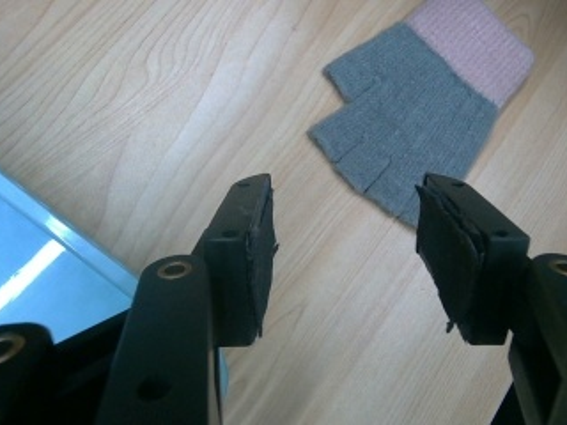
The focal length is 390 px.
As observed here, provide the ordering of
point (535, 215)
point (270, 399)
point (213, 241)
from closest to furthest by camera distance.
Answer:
point (213, 241) → point (270, 399) → point (535, 215)

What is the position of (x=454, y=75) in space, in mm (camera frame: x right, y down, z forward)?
(114, -92, 246)

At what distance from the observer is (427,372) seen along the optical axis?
0.208 metres

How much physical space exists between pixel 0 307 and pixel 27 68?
0.129 m

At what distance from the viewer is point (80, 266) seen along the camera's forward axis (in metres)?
0.206

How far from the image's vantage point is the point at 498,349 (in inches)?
8.40

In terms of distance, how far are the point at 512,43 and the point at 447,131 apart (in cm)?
9.2

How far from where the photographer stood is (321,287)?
0.700 feet

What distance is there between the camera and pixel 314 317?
210 millimetres

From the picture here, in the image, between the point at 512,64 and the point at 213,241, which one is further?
the point at 512,64

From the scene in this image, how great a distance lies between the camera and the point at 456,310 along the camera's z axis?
83 mm

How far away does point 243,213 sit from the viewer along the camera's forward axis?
92mm

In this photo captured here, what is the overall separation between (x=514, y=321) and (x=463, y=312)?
1.0cm

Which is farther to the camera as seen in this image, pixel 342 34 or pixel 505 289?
pixel 342 34

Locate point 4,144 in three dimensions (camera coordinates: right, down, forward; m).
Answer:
(-0.147, -0.036, 0.217)

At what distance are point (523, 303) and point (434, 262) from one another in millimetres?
28

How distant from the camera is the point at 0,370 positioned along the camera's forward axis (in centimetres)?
5.8

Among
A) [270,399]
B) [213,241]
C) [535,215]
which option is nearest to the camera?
[213,241]

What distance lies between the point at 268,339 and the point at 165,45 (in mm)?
181

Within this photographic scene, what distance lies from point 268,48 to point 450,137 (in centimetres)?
12.8

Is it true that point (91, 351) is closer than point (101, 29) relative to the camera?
Yes

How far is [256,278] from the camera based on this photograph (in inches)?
3.38

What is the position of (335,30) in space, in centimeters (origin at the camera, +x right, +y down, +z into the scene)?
(3.4, -11.9, 24.9)
